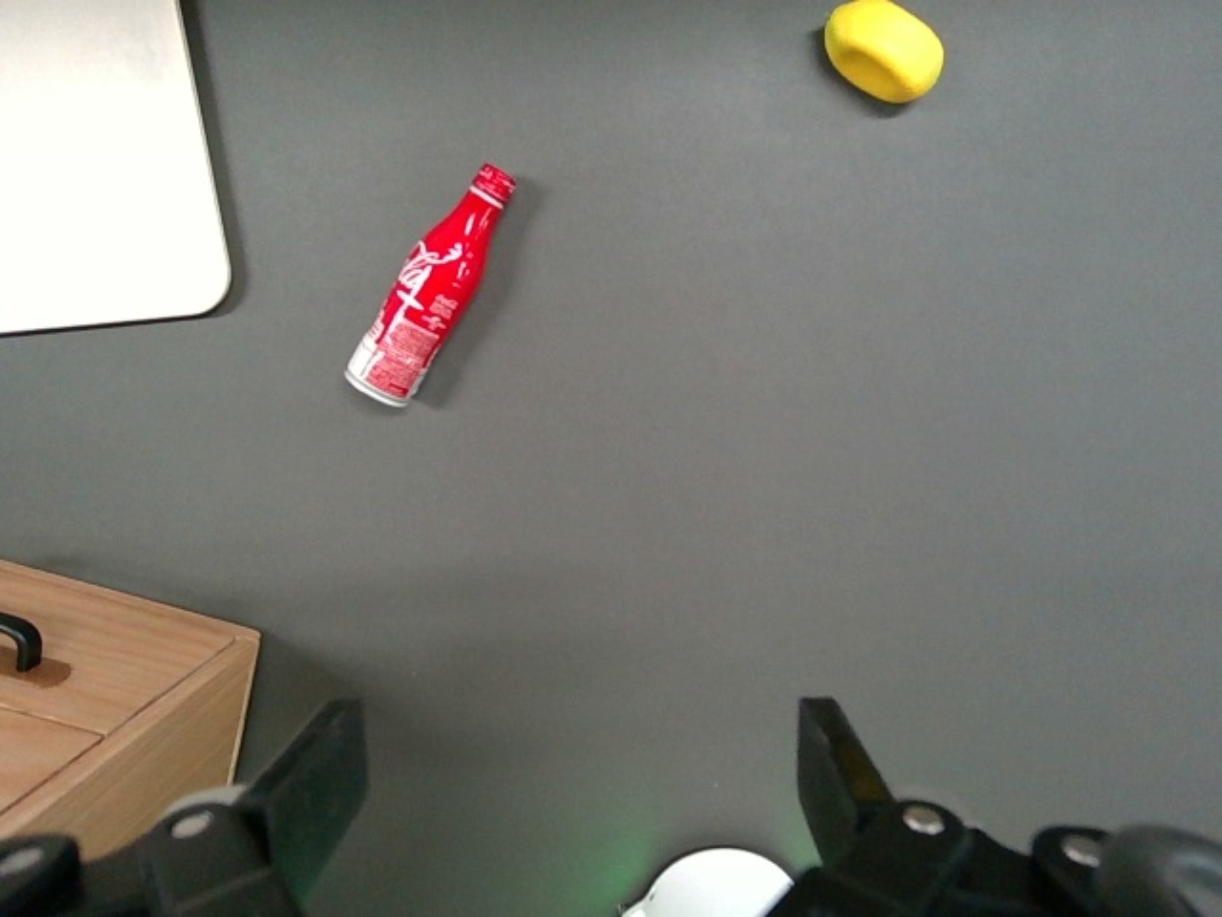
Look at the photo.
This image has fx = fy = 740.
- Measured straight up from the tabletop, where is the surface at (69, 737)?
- 173 mm
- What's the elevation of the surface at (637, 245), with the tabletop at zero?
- 0 mm
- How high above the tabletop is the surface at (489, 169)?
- 29 mm
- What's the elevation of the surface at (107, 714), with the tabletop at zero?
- 145 mm
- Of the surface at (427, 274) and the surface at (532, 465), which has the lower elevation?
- the surface at (532, 465)
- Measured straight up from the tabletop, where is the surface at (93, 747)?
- 175 mm
